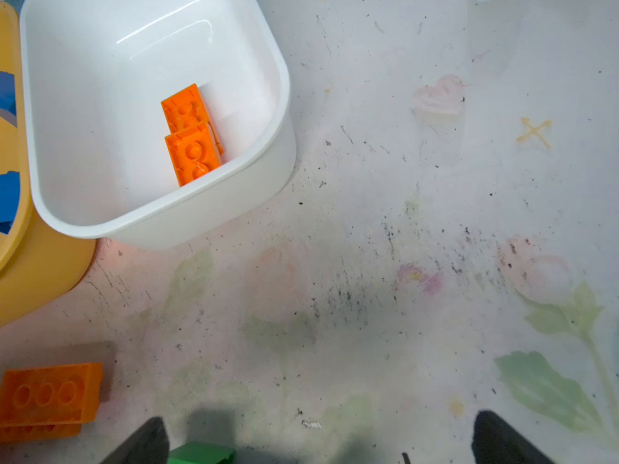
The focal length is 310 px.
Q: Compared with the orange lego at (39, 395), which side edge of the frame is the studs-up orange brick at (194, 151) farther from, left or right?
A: Left
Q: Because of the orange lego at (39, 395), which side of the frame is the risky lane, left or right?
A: Left
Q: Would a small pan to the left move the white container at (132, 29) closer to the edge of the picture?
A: No
